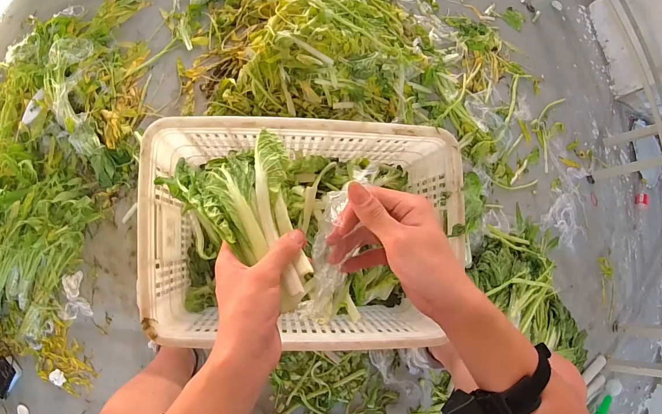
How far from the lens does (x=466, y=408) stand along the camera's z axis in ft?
0.881

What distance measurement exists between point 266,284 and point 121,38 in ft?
3.080

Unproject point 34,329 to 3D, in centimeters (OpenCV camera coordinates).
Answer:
(-78.6, 31.1, 65.1)

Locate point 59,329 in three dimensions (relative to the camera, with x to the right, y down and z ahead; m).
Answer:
(-0.717, 0.313, 0.694)

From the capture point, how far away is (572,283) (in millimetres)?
950

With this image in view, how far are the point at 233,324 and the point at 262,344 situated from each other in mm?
30

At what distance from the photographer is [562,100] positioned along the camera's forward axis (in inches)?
41.11

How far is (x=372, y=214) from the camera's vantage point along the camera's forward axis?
0.296 m

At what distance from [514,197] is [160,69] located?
3.455 ft

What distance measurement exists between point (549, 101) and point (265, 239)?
1149mm

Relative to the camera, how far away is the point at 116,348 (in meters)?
0.729

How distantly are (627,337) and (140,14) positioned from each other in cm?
203.6

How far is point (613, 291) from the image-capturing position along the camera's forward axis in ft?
3.190

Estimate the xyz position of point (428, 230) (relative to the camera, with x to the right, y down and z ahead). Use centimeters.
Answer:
(8.1, 1.8, 28.6)

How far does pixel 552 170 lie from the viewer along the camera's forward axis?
987 millimetres

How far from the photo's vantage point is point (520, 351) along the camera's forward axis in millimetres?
262

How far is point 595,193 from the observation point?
1013mm

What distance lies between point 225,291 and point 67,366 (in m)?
0.812
